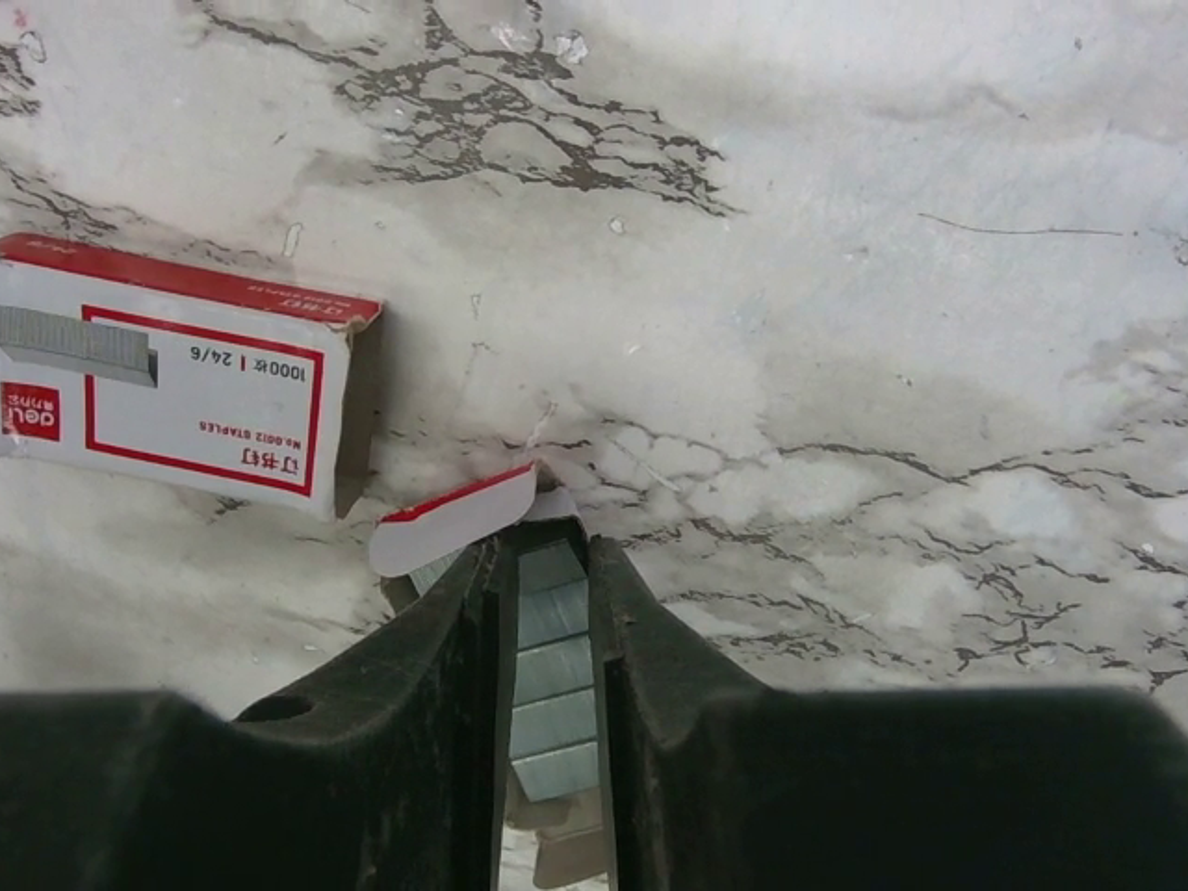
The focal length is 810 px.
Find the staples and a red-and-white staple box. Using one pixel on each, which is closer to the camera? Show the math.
Staples: at (552, 659), depth ≈ 17.1 cm
Red-and-white staple box: at (167, 381), depth ≈ 14.0 cm
Compare the depths: 14.0 < 17.1
Closer: red-and-white staple box
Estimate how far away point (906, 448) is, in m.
0.155
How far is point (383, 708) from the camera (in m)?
0.071
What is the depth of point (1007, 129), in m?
0.134
